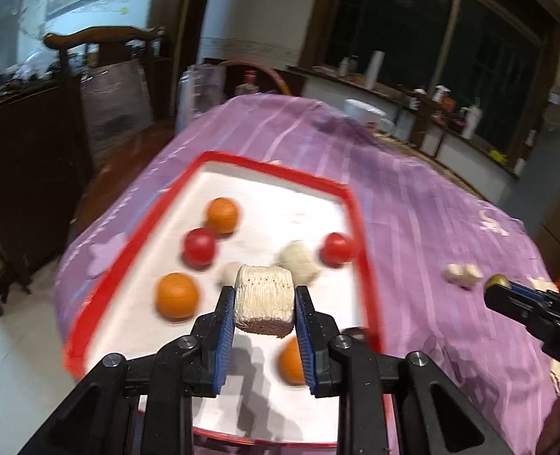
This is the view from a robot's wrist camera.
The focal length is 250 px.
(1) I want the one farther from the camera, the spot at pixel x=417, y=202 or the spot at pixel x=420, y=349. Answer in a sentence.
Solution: The spot at pixel x=417, y=202 is further away.
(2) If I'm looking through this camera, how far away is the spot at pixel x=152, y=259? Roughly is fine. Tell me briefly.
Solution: 20 centimeters from the camera.
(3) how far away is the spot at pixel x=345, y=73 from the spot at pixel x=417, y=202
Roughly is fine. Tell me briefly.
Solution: ~143 centimeters
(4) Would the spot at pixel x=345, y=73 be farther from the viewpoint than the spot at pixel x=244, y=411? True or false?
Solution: True
